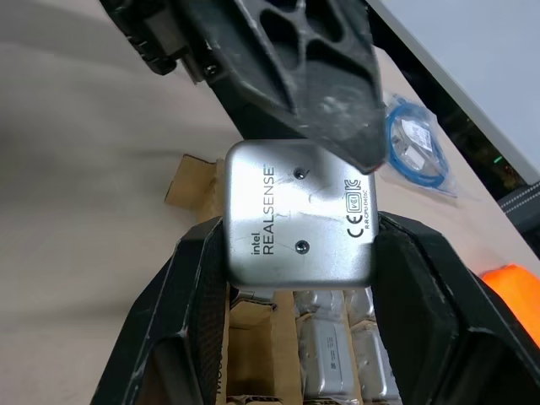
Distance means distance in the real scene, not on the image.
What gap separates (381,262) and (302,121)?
4.4 centimetres

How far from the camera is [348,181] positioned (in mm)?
91

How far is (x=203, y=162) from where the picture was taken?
0.734 feet

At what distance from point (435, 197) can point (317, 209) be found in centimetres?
47.7

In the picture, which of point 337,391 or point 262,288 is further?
point 337,391

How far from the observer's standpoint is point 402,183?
464 millimetres

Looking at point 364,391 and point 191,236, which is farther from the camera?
point 364,391

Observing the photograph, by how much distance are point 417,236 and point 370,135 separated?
26 mm

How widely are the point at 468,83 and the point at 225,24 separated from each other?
34.91 inches

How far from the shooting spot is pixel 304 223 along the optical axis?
89 millimetres

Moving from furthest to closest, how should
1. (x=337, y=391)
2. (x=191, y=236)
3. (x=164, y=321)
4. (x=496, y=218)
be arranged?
(x=496, y=218) > (x=337, y=391) > (x=191, y=236) > (x=164, y=321)

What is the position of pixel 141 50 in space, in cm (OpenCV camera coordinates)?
(-4.0, -4.8, 10.6)

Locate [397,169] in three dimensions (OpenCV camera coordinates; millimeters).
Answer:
(186, -45, 466)

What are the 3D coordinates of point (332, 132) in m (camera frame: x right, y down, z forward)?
(0.013, -0.014, 0.067)

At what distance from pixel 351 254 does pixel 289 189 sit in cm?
2.4

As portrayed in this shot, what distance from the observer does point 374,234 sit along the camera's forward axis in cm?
8.9

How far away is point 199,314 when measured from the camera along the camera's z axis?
6.5 cm

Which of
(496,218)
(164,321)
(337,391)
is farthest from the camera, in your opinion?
(496,218)

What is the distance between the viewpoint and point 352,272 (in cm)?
8.7

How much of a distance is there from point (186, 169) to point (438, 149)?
0.42 meters

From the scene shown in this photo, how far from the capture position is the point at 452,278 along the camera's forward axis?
64 mm

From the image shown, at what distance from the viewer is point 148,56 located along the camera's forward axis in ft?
0.36

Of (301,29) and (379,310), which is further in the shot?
(379,310)
